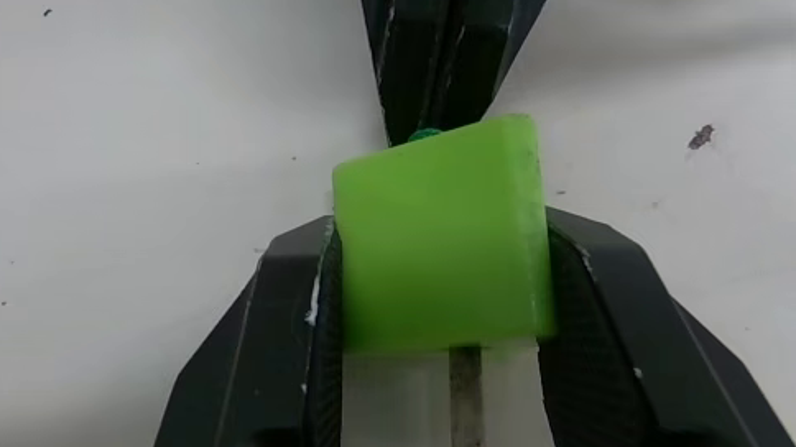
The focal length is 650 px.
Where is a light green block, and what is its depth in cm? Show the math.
Location: (441, 214)
Edges: (433, 137), (451, 348)
Span in pixels = √((451 - 433)² + (348 - 137)²) = 212 px
Physical span ≈ 2.7 cm
Depth = focal length · physical span / span in pixels = 650 · 2.7 / 212 = 8.3 cm
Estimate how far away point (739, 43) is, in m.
0.13
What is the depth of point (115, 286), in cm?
9.7
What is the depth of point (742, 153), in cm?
12.1
